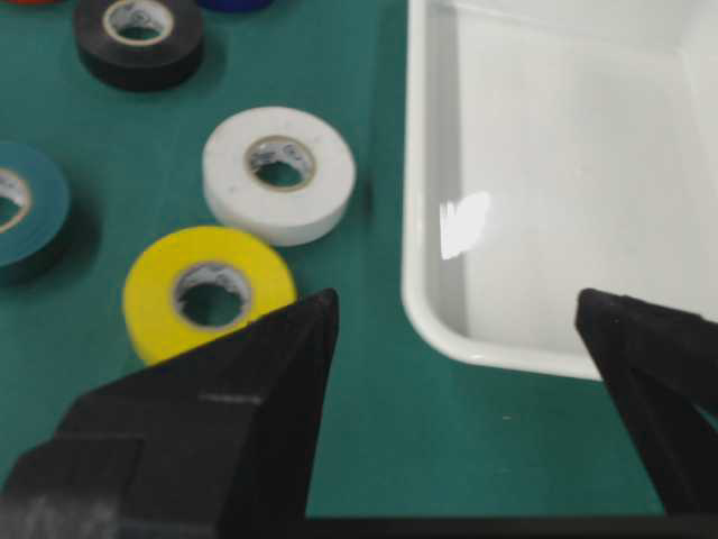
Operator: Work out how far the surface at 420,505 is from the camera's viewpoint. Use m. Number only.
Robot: 0.315
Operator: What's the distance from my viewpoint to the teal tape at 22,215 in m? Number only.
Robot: 0.330
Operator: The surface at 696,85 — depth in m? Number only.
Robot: 0.475
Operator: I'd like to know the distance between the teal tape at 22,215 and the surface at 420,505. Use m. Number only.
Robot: 0.219
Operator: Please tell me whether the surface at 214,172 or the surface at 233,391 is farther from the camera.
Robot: surface at 214,172
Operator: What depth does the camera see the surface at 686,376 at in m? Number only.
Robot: 0.115
